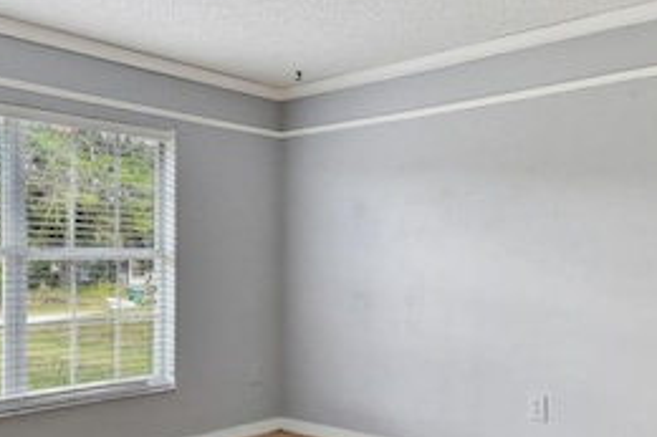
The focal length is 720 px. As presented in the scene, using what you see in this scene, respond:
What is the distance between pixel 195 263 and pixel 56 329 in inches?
41.0

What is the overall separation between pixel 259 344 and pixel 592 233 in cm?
249

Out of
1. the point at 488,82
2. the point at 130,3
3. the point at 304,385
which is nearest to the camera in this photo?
the point at 130,3

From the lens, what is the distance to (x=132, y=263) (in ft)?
14.8

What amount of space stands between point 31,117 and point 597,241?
3141mm

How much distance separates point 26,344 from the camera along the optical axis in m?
3.94

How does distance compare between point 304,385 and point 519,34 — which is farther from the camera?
point 304,385

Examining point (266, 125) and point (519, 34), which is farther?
point (266, 125)

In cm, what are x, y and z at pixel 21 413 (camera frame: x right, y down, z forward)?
(-167, 106, 385)

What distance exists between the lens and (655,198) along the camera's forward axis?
12.0 ft

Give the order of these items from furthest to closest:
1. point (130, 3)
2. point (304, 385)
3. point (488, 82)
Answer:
point (304, 385) > point (488, 82) > point (130, 3)

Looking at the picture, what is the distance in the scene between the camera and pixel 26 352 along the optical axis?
3.94 metres

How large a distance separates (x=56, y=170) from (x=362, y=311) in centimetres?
214

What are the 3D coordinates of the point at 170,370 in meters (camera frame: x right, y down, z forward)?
(-1.03, 1.00, 4.64)

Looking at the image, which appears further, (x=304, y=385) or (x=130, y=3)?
(x=304, y=385)

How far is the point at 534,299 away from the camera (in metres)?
4.06

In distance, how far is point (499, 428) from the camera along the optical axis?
4144mm

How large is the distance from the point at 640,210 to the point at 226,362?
2.83 meters

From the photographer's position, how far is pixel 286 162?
5453 millimetres

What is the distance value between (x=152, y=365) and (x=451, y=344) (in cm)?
191

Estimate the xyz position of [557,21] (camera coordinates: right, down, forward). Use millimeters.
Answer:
(1240, -1061, 3989)

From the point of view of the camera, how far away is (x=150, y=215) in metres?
4.64

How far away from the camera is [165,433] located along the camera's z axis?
4.56 meters
